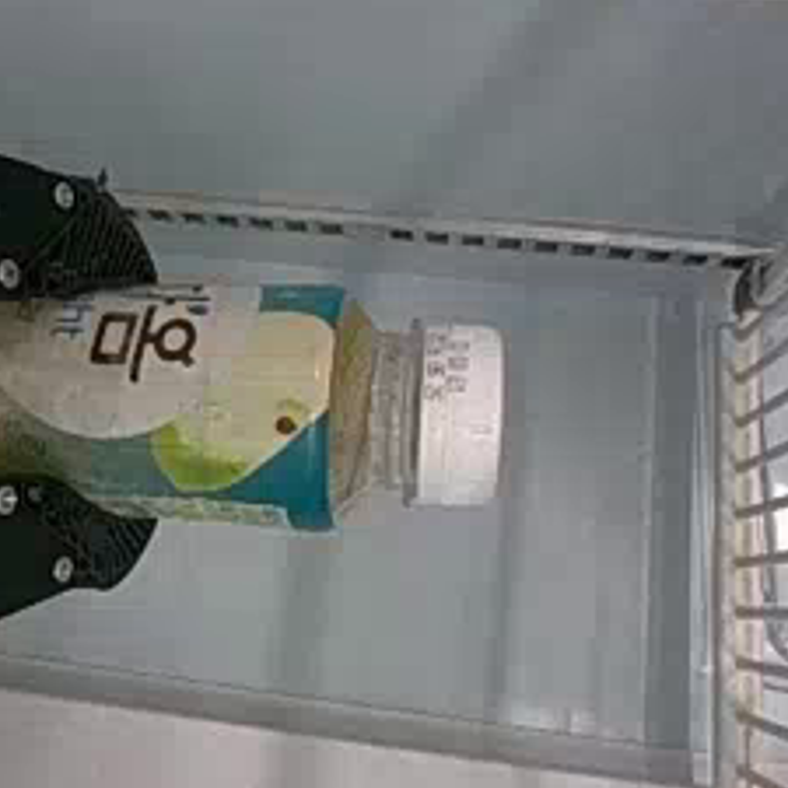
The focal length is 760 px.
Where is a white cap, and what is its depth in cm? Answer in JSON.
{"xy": [460, 418], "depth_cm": 14.1}
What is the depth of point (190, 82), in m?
0.227
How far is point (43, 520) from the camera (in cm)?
14.1
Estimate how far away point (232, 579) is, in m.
0.305
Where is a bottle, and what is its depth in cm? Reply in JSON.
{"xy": [218, 404], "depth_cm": 14.0}
